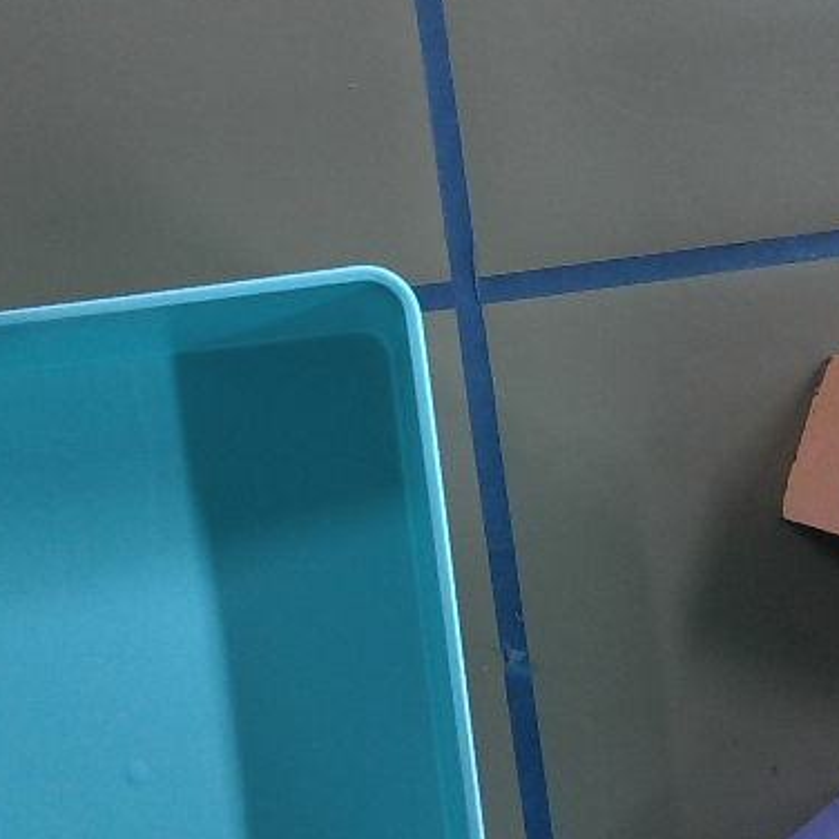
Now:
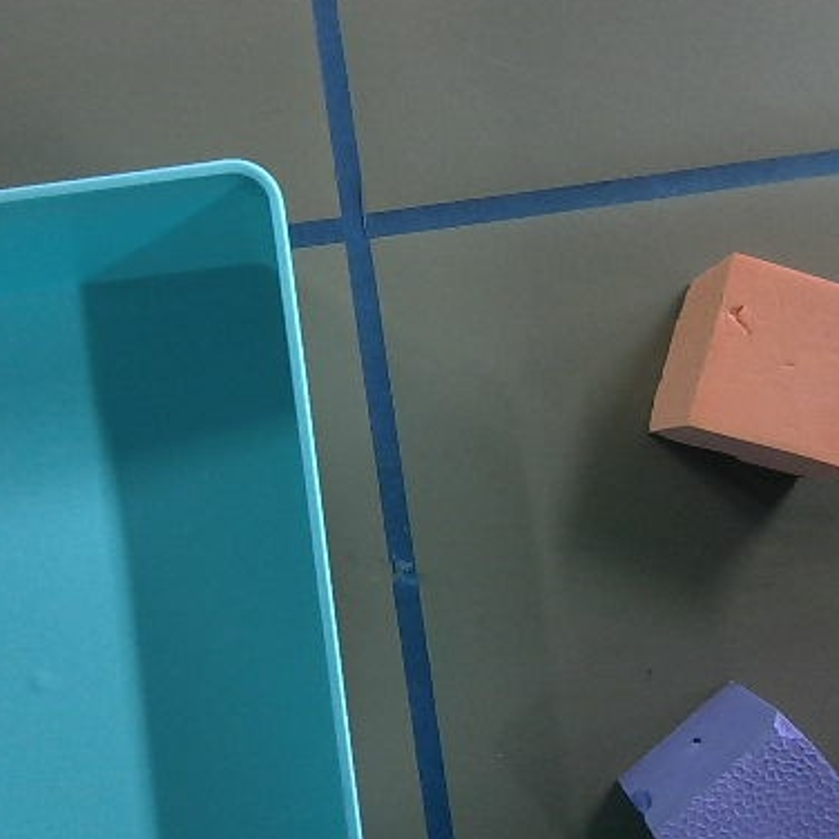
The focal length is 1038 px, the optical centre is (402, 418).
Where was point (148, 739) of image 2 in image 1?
[247, 833]
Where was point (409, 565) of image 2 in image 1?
[521, 654]
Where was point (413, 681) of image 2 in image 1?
[525, 776]
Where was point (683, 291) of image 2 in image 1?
[823, 364]
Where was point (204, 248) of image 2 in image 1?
[310, 325]
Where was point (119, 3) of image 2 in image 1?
[211, 44]
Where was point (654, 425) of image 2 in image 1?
[789, 512]
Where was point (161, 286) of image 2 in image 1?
[259, 356]
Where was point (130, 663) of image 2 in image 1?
[228, 755]
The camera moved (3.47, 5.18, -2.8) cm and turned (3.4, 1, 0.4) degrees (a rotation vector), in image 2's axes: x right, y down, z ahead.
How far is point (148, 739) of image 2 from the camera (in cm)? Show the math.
Same point in image 1: (247, 833)
Lens distortion: small
Corrected for the turn = (247, 833) rotated by (-3.4, -1, -0.4) degrees = (227, 909)
Parallax in y = 909 − 739 = 170 px
Pixels from centre = 909 − 418 = 491 px
Depth = (focal length × move down − pixels from centre × move ahead) ÷ parallax = (1038 × 5.18 − 491 × (-2.8)) ÷ 170 = (5376.84 − (-1374.8)) ÷ 170 = 6751.64 ÷ 170 = 39.7 cm
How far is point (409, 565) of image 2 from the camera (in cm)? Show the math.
Same point in image 1: (521, 654)
Lens distortion: small
Corrected for the turn = (521, 654) rotated by (-3.4, -1, -0.4) degrees = (506, 718)
Parallax in y = 718 − 565 = 153 px
Pixels from centre = 718 − 418 = 300 px
Depth = (focal length × move down − pixels from centre × move ahead) ÷ parallax = (1038 × 5.18 − 300 × (-2.8)) ÷ 153 = (5376.84 − (-840)) ÷ 153 = 6216.84 ÷ 153 = 40.6 cm
